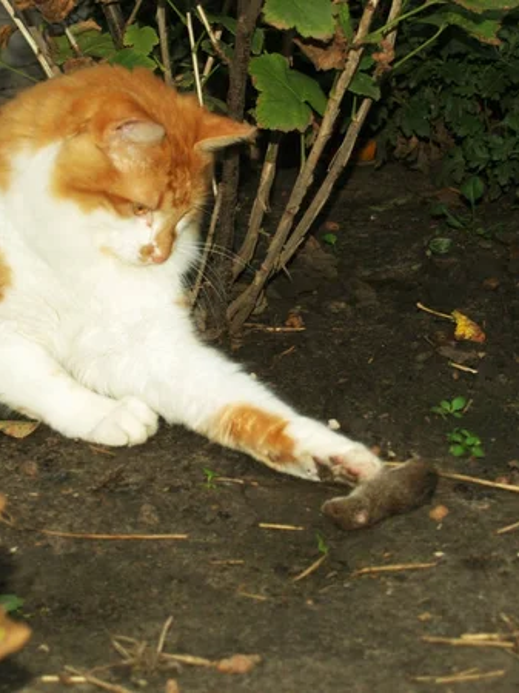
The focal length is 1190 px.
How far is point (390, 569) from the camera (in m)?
2.705
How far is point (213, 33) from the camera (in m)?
3.262
